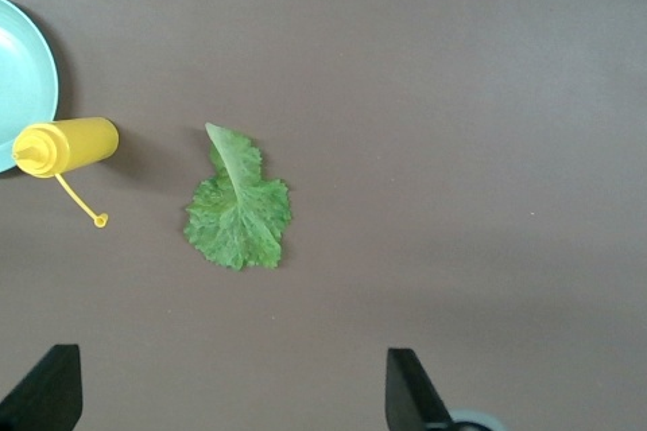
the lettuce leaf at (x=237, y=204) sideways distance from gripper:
left 2.3 cm
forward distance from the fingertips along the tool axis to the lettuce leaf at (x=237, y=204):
40.2 cm
